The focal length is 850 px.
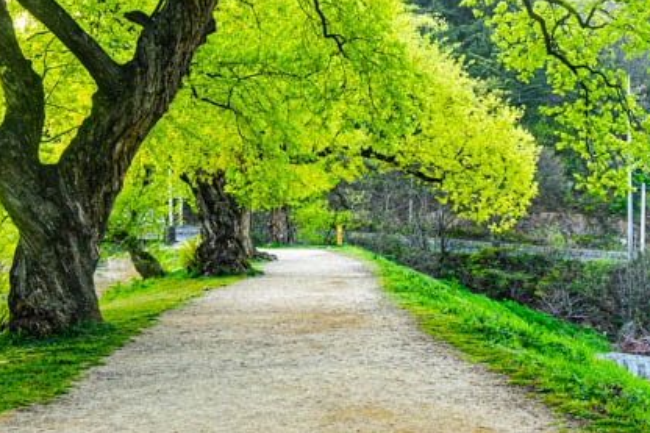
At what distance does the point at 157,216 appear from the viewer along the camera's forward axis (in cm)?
2134

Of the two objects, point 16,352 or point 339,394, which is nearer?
point 339,394

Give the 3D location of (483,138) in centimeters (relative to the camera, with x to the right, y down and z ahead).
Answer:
(414, -207, 2278)

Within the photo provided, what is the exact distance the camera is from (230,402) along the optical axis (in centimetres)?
760

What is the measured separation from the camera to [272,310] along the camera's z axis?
1390 centimetres

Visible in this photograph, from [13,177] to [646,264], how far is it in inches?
751

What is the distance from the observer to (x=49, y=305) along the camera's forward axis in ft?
36.1

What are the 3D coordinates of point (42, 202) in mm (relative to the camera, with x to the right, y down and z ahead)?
(-3561, -177, 10520)

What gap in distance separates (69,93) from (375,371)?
290 inches

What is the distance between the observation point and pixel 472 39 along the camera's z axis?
44367 mm

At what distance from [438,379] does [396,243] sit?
21.9m

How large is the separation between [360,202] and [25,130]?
2461 centimetres

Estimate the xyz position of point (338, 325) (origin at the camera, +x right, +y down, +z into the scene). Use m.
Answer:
(0.16, 1.52, 11.98)

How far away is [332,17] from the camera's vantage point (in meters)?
12.2

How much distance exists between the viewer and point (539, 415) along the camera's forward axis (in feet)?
22.8

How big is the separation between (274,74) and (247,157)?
13.0ft

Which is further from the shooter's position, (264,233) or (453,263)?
(264,233)

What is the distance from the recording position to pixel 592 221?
42117 mm

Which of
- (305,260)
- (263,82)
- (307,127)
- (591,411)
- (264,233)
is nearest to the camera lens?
(591,411)

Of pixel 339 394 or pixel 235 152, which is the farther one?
pixel 235 152

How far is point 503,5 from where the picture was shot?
9568mm

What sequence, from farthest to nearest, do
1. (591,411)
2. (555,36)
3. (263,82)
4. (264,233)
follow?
(264,233) > (263,82) > (555,36) > (591,411)

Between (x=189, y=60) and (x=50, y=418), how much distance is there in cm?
519
